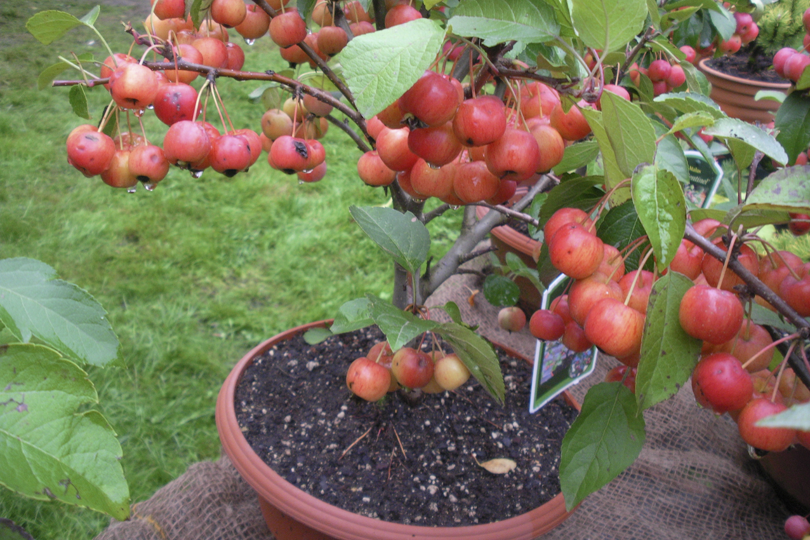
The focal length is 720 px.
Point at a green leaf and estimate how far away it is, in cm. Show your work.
Position in the image: (665, 343)
Edge pixels: (659, 401), (673, 272)
Span in pixels = sqrt((673 - 659)^2 + (401 - 272)^2) = 130 px
Physical span ≈ 6.9 cm
Distance from the camera = focal length * physical span / span in pixels = 720 * 6.9 / 130 = 38.2 cm
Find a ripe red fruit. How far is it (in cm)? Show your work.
Position in the image: (431, 100)
Edge pixels: (399, 99), (460, 100)
Span in pixels = sqrt((460 - 399)^2 + (100 - 99)^2) = 61 px
Physical span ≈ 3.3 cm
Distance from the camera = focal length * physical span / span in pixels = 720 * 3.3 / 61 = 39.0 cm
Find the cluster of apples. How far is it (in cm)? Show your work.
Position in the image: (469, 141)
Edge pixels: (360, 158), (588, 126)
Span in pixels = sqrt((588 - 360)^2 + (158 - 126)^2) = 230 px
Physical span ≈ 14.2 cm
Distance from the camera = focal length * physical span / span in pixels = 720 * 14.2 / 230 = 44.5 cm
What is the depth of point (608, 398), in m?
0.46
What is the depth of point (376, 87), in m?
0.35
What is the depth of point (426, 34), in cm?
35.7
